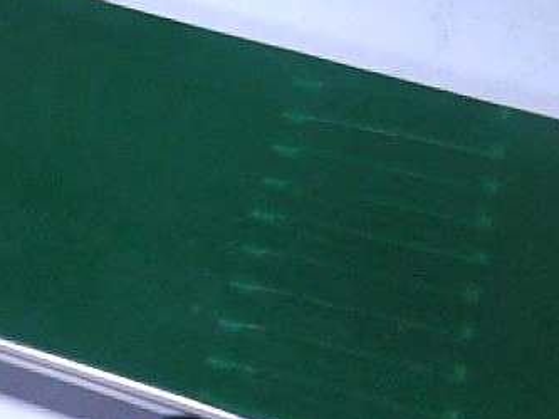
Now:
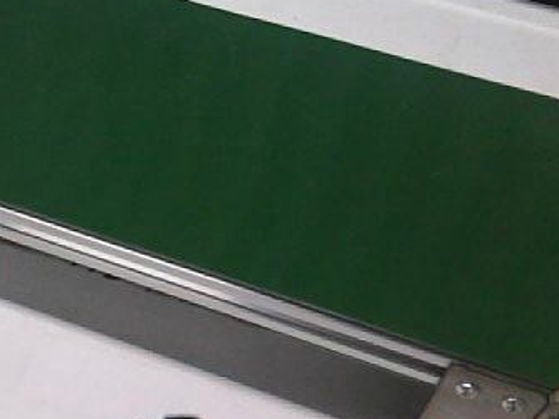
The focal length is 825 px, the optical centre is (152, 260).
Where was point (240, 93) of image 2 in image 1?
[191, 133]
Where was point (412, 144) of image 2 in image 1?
[394, 193]
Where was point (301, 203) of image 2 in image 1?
[263, 285]
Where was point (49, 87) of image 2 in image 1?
out of view
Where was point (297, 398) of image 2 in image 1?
out of view
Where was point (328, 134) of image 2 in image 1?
[295, 186]
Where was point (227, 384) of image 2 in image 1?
out of view
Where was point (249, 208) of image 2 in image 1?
[202, 296]
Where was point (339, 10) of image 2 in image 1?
out of view
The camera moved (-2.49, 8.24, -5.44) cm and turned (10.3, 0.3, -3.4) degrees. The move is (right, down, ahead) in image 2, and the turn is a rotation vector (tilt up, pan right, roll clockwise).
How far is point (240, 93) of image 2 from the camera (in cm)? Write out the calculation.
In image 1: (191, 133)
Lens distortion: small
Corrected for the turn = (191, 133) rotated by (-10.3, -0.3, 3.4) degrees = (189, 285)
Shift in y = 285 - 93 = 192 px
Pixels from centre = 285 - 260 = 25 px
Depth = (focal length * move down - pixels from centre * move ahead) / shift = (825 * 8.24 - 25 * (-5.44)) / 192 = (6798 - (-136)) / 192 = 6934 / 192 = 36.1 cm
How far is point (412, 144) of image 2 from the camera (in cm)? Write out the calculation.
In image 1: (394, 193)
Lens distortion: small
Corrected for the turn = (394, 193) rotated by (-10.3, -0.3, 3.4) degrees = (389, 356)
Shift in y = 356 - 144 = 212 px
Pixels from centre = 356 - 260 = 96 px
Depth = (focal length * move down - pixels from centre * move ahead) / shift = (825 * 8.24 - 96 * (-5.44)) / 212 = (6798 - (-522.24)) / 212 = 7320.24 / 212 = 34.5 cm
